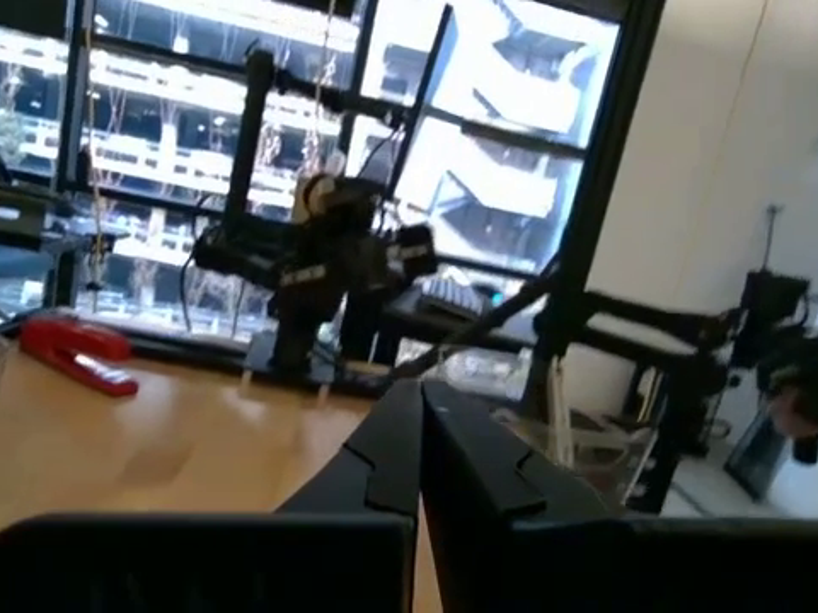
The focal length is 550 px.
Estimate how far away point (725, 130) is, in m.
2.67
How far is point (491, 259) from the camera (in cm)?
319.2
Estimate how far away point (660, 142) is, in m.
2.68
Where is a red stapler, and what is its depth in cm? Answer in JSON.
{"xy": [62, 339], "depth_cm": 65.8}
